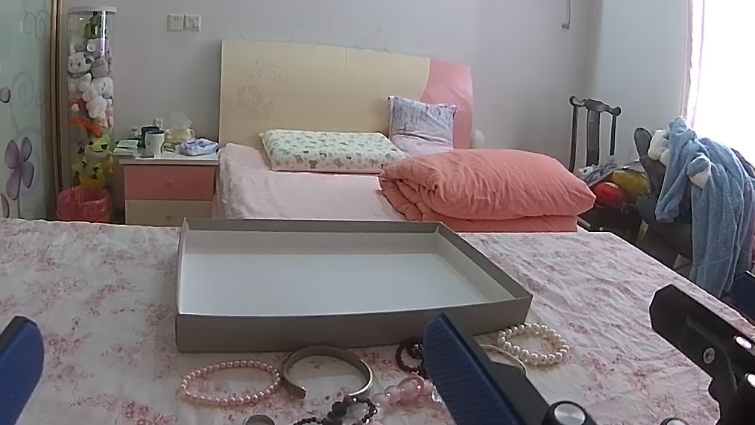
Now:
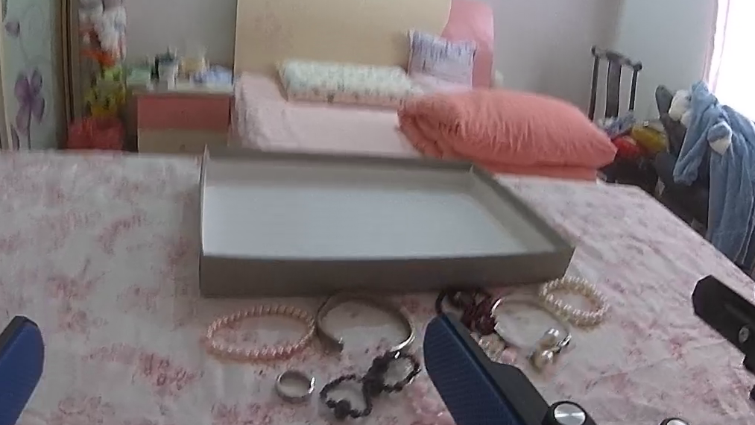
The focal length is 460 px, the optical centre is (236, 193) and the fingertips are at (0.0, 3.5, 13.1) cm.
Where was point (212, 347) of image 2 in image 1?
[187, 396]
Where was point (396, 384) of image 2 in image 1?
out of view
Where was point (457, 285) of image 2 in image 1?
[417, 337]
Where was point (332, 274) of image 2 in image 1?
[299, 330]
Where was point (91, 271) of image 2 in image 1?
[79, 330]
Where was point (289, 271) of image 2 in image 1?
[260, 328]
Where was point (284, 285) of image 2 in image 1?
[254, 341]
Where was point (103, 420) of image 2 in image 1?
out of view
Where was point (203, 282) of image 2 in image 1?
[180, 340]
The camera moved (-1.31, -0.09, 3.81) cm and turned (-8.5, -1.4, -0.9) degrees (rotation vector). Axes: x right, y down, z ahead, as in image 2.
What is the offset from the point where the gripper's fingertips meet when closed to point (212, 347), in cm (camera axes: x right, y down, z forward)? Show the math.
Match in image 1: (187, 396)
Lens distortion: too large to triangulate
Depth by eye ≈ 26.7 cm
Right of the camera ≈ -1.4 cm
Down from the camera ≈ 9.3 cm
From the fingertips = (right, down, depth) - fingertips = (-1.4, 9.3, 26.7) - (0.0, 3.5, 13.1) = (-1.4, 5.8, 13.6) cm
Is that point where the fingertips would close? no
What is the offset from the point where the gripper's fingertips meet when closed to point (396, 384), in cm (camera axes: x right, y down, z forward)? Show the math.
Match in image 1: out of view, so can't triangulate
Depth by eye ≈ 23.6 cm
Right of the camera ≈ 9.2 cm
Down from the camera ≈ 10.9 cm
From the fingertips = (right, down, depth) - fingertips = (9.2, 10.9, 23.6) - (0.0, 3.5, 13.1) = (9.2, 7.4, 10.5) cm
Is that point where the fingertips would close? no
